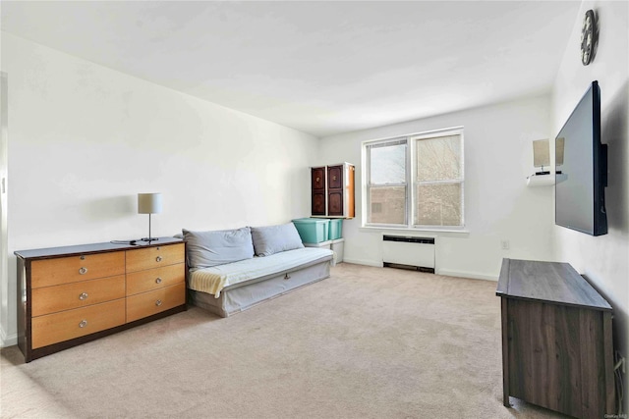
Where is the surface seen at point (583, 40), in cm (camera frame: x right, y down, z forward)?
(183, -115, 197)

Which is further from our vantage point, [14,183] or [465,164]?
[465,164]

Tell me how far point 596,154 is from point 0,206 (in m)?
4.33

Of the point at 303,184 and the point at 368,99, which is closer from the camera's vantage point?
the point at 368,99

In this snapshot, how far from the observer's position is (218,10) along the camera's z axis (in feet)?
6.88

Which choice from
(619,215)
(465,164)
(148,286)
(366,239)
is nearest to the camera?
(619,215)

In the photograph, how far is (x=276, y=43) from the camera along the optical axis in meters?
2.54

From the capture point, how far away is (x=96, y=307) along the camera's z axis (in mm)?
2482

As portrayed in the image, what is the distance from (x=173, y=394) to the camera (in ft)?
5.77

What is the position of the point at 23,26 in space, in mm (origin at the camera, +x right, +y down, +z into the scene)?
(-2294, -1447, 2279)

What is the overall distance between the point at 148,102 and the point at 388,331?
3.53 metres

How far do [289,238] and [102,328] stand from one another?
2585 millimetres

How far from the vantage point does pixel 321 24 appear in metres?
2.28

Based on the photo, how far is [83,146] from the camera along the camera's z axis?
2.81 meters

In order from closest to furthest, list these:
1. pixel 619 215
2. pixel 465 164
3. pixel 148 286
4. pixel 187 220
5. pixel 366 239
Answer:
pixel 619 215 < pixel 148 286 < pixel 187 220 < pixel 465 164 < pixel 366 239

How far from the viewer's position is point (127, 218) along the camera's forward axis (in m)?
3.12

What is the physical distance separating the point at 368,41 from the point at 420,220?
325cm

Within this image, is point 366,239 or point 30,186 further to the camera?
point 366,239

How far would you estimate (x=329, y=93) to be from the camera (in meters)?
3.68

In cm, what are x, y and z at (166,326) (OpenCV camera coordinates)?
(-142, 112, 278)

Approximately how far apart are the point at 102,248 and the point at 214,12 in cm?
218

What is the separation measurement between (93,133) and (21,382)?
2.14m

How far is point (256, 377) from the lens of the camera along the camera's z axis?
6.36 feet
